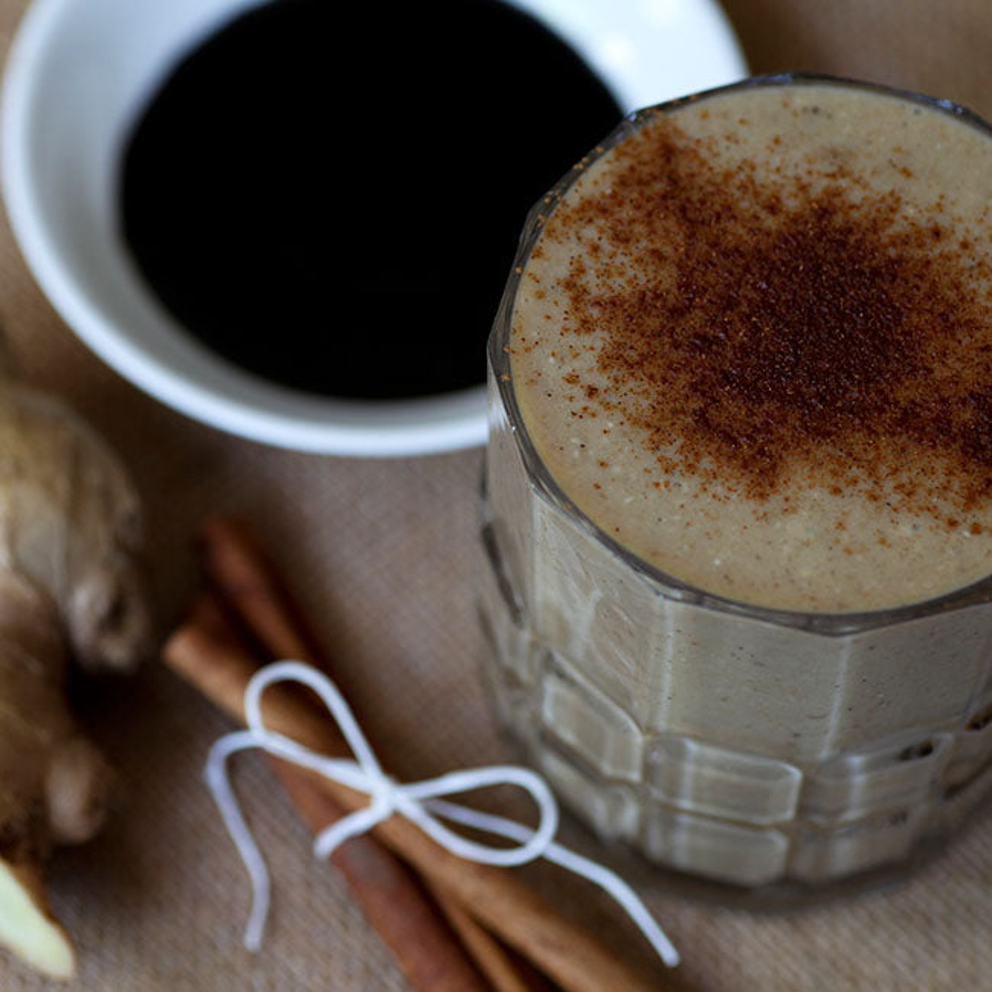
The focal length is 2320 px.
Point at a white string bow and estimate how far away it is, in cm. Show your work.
Pixel: (399, 803)
Edge pixels: (211, 748), (678, 954)
Apparent span = sqrt((678 - 211)**2 + (954 - 748)**2) = 510 px
Actual span ~ 7.5 cm
Depth = focal length * actual span / apparent span = 2320 * 7.5 / 510 = 34.1 cm
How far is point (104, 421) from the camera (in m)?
0.38
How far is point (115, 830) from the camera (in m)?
0.34
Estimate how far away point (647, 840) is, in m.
0.34
